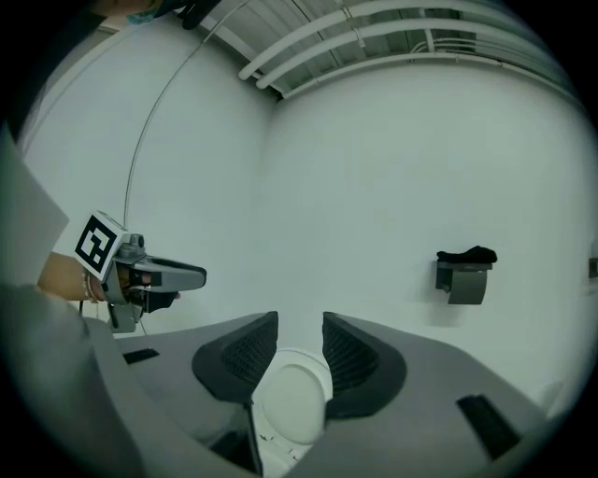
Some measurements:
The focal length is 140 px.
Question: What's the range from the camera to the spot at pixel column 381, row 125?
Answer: approximately 58.7 cm

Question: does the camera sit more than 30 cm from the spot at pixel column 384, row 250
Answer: yep

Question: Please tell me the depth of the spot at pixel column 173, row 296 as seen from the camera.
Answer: approximately 17.7 cm

